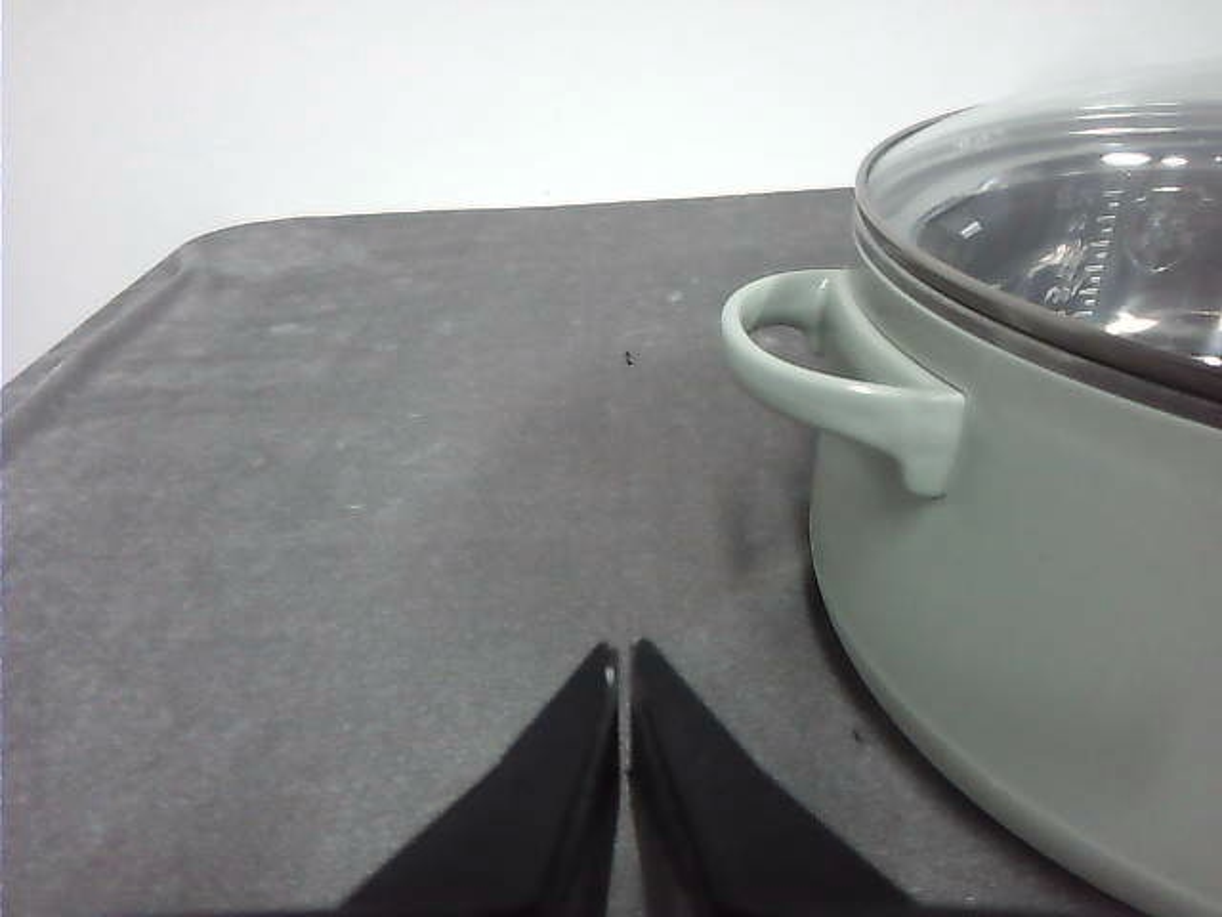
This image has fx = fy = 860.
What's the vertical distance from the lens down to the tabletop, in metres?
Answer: About 0.213 meters.
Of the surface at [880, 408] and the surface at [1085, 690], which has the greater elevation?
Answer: The surface at [880, 408].
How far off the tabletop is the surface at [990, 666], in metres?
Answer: About 0.066 meters.
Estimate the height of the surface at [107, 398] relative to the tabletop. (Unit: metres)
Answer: About 0.000 meters.
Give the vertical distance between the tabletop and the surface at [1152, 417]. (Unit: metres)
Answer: About 0.135 meters.
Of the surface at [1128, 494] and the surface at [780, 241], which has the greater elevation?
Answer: The surface at [1128, 494].
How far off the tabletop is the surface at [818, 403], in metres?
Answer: About 0.122 meters.
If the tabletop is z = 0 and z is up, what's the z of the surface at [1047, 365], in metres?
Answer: About 0.138 meters.
